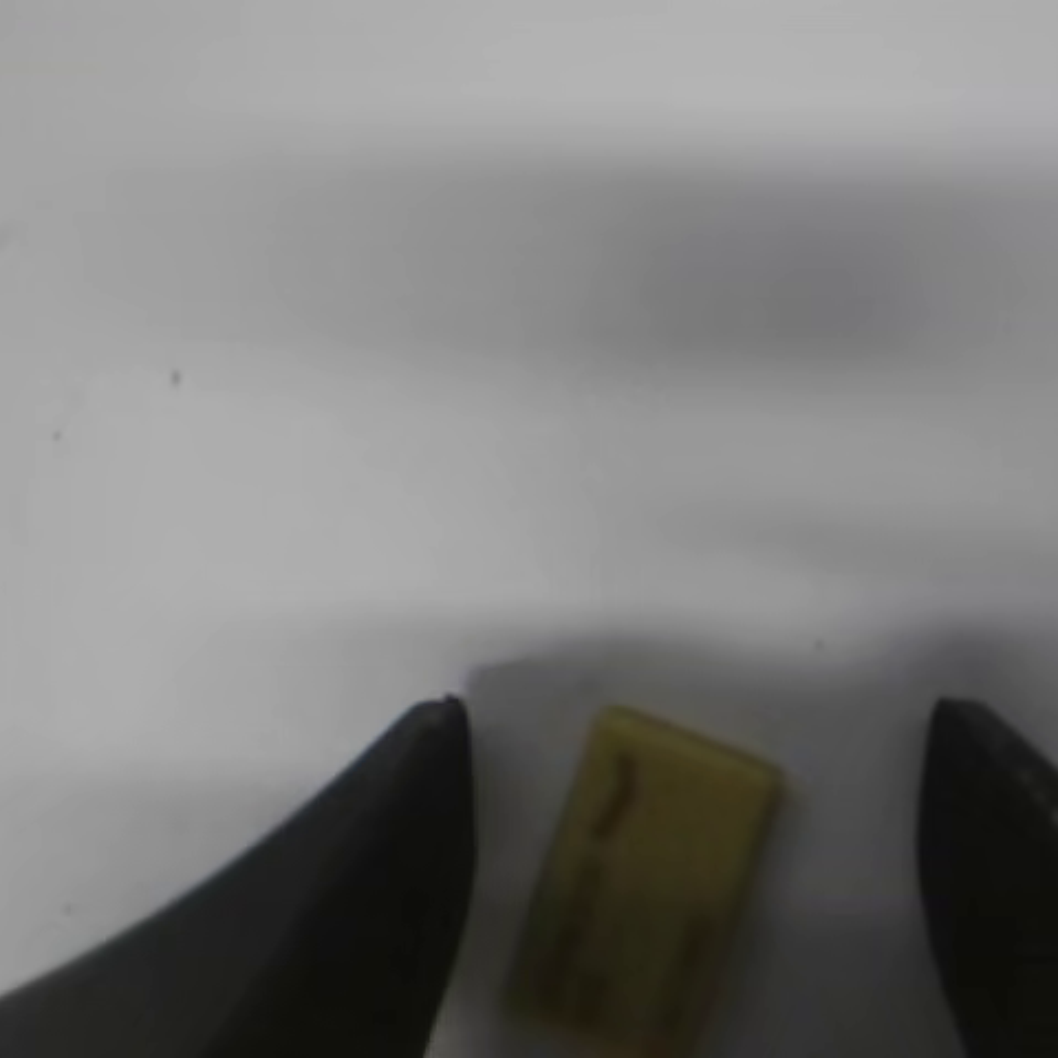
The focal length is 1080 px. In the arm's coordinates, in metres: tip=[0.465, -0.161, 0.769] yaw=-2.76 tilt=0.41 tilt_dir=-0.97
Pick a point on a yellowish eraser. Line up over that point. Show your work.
Yellowish eraser: pixel (644, 900)
Spot straight below the gripper: (691, 772)
Error right in the picture ≈ -0.005 m
Error up in the picture ≈ -0.013 m
Picture right, in the arm's axes = (cos(yaw), sin(yaw)) = (cos(-2.76), sin(-2.76)) = (-0.928, -0.372)
Picture up, in the arm's axes = (-sin(yaw), cos(yaw)) = (0.372, -0.928)
Move = error right * picture right + error up * picture up = -0.005 * (-0.928, -0.372) + (-0.013) * (0.372, -0.928) = (0.000, 0.014) m
New position = tip + move = (0.465, -0.161) + (0.000, 0.014) = (0.465, -0.147) m
Distance to move = sqrt(0.000^2 + 0.014^2) = 0.014 m
Lined up before moving (within 0.02 m)? 0.014 < 0.02, so yes
